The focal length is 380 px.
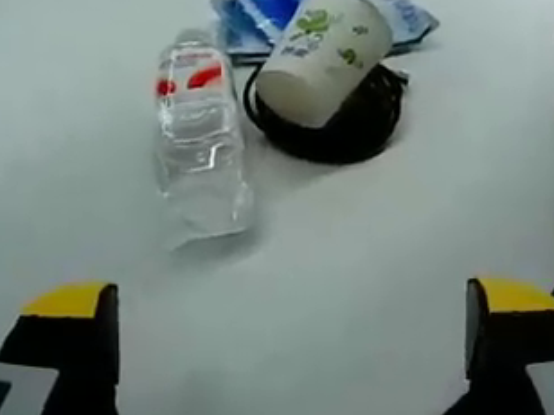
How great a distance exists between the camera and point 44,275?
19.8 centimetres

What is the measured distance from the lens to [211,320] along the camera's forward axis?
0.616 ft

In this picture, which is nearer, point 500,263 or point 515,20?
point 500,263

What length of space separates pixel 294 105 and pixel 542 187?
18.7 centimetres

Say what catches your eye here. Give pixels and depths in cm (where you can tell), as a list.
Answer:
- clear plastic bottle (200, 137)
- white table (27, 139): 26.3 cm
- paper cup (324, 45): 20.9 cm

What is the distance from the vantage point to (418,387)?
0.534 ft

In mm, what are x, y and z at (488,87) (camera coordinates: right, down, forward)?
(191, -100, 292)

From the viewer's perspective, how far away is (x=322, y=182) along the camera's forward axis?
9.34 inches

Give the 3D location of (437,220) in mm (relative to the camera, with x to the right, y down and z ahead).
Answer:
(96, 11, 217)

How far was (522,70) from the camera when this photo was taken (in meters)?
0.31

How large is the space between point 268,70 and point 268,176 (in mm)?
66

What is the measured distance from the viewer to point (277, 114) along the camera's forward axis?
9.71 inches

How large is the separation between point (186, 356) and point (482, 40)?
40.1 centimetres

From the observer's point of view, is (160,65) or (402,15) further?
(402,15)

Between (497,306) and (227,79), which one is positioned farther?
(227,79)

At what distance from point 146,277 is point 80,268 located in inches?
1.70

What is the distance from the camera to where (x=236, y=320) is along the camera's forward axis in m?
0.19

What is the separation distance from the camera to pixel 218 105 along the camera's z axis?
0.20 m
